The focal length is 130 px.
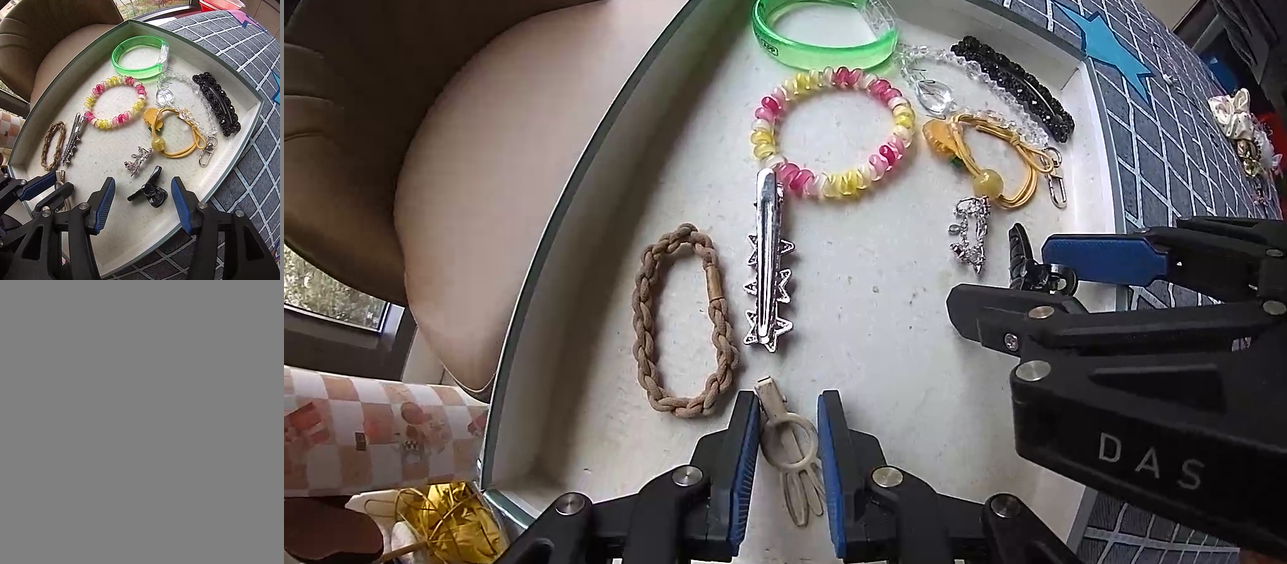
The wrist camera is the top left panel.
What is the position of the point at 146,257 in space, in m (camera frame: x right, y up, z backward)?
(0.007, -0.142, -0.113)

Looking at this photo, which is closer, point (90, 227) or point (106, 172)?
point (90, 227)

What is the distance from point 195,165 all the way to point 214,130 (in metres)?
0.043

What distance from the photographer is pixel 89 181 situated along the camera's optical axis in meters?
0.135

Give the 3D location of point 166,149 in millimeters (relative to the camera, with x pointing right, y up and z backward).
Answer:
(27, -9, -129)

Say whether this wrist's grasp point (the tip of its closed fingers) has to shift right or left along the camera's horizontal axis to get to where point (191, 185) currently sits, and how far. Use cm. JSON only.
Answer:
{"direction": "right", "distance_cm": 4.9}

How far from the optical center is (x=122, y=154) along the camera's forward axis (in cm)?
13.4

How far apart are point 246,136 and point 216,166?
0.045 meters

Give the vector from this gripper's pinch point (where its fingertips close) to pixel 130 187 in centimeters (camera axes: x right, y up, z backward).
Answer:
(-1.3, -0.5, -0.1)

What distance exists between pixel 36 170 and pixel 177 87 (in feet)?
0.742

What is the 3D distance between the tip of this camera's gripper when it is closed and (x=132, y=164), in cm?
2.2

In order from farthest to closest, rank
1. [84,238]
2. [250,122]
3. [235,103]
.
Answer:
[235,103], [250,122], [84,238]

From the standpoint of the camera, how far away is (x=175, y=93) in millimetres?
138

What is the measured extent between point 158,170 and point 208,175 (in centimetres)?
5.3

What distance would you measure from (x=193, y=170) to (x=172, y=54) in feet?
0.492

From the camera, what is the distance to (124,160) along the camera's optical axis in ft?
0.437

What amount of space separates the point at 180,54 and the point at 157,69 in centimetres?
4.6

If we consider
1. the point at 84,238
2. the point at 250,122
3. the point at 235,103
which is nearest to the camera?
the point at 84,238

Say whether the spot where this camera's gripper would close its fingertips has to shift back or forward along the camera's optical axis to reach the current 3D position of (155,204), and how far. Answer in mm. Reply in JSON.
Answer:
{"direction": "back", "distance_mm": 18}

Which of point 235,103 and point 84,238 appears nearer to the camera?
point 84,238

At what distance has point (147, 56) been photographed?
15.3 centimetres

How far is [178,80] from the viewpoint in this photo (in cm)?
14.0

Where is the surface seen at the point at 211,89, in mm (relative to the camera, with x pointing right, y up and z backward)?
(82, 59, -130)

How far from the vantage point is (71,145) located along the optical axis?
0.139 m

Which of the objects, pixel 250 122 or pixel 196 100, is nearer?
pixel 250 122

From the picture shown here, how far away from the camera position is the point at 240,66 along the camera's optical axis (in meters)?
0.136

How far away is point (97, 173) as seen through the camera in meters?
0.135
